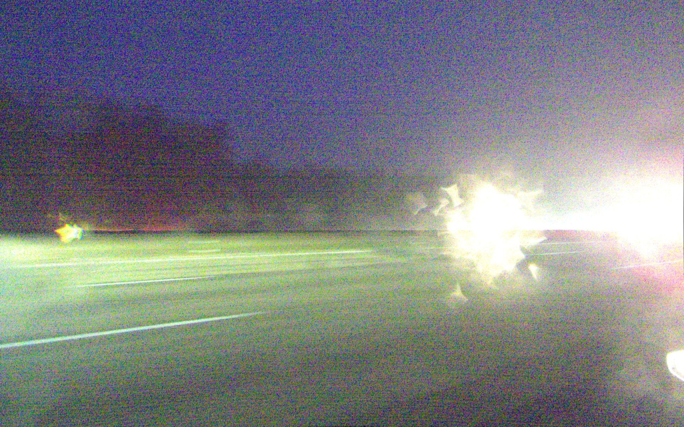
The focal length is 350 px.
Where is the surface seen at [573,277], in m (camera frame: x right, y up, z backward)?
(5.95, -1.53, -9.12)

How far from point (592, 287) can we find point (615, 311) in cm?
224

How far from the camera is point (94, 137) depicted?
41679 millimetres

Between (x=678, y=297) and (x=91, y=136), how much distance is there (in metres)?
53.2

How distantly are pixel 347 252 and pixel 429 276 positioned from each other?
4983 millimetres

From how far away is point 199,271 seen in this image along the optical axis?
899 centimetres

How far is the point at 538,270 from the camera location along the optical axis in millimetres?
9967

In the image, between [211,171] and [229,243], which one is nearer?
[229,243]

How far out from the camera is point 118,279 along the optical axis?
7.80 meters

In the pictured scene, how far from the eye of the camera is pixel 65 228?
43.9 ft

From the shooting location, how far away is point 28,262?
10205mm

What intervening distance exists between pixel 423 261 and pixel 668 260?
378 inches

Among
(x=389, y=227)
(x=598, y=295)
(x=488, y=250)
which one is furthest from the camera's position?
(x=389, y=227)

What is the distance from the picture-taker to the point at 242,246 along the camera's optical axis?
13.8m

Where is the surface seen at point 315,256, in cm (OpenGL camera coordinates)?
(-106, -143, -1296)

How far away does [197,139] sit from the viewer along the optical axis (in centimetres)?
4636

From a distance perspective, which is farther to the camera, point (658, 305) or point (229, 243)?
point (229, 243)

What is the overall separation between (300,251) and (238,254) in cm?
276

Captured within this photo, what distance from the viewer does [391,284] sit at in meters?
7.66

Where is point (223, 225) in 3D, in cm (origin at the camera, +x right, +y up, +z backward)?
(-564, -41, -1638)

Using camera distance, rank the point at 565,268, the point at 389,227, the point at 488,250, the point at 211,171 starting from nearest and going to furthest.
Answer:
the point at 565,268 → the point at 488,250 → the point at 389,227 → the point at 211,171

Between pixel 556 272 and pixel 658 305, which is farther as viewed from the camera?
pixel 556 272

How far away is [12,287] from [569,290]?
37.0ft
